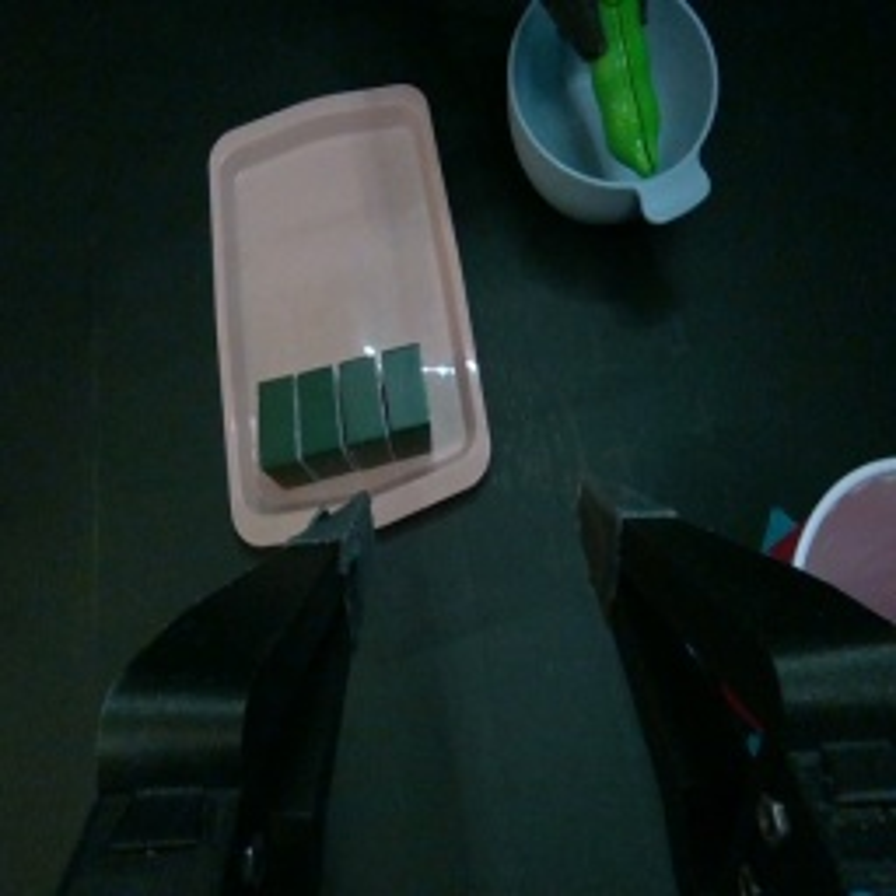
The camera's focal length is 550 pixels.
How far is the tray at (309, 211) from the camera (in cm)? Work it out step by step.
True span ≈ 15.3 cm
Edge pixels: (217, 342), (466, 306)
Apparent span = √((466 − 217)² + (342 − 306)²) = 252 px
Depth = focal length × true span / apparent span = 550 × 15.3 / 252 = 33.4 cm
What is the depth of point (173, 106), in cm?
39.1
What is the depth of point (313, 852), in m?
0.099
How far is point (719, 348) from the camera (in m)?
0.336
